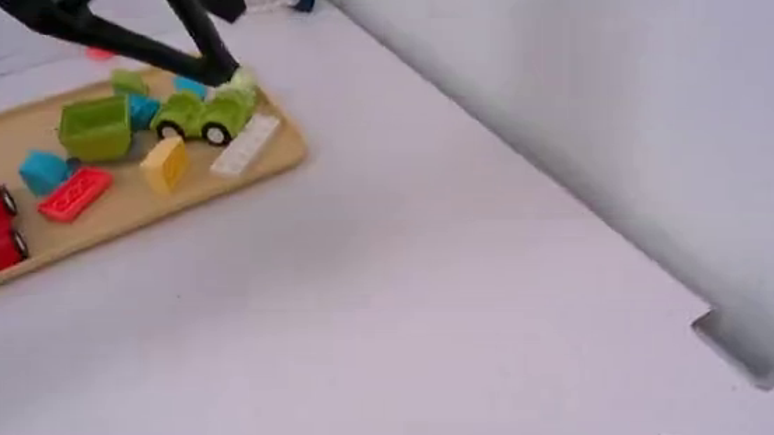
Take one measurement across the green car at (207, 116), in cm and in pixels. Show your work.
Physical size ≈ 9.6 cm
Edge pixels: (154, 116), (249, 116)
Apparent size = 249 - 154 = 95 px
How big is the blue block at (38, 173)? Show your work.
Physical size ≈ 3.9 cm
Edge pixels: (26, 186), (56, 156)
Apparent size = sqrt((56 - 26)^2 + (186 - 156)^2) = 42 px
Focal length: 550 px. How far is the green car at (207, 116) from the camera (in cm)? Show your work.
Depth = focal length * physical size / apparent size = 550 * 9.6 / 95 = 55.6 cm
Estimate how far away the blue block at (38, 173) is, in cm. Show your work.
Depth = focal length * physical size / apparent size = 550 * 3.9 / 42 = 51.1 cm
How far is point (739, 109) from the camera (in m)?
0.368
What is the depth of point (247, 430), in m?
0.364
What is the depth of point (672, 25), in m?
0.387
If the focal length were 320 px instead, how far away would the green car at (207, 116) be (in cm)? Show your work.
Depth = focal length * physical size / apparent size = 320 * 9.6 / 95 = 32.3 cm
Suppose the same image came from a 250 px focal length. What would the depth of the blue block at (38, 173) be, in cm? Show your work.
Depth = focal length * physical size / apparent size = 250 * 3.9 / 42 = 23.2 cm
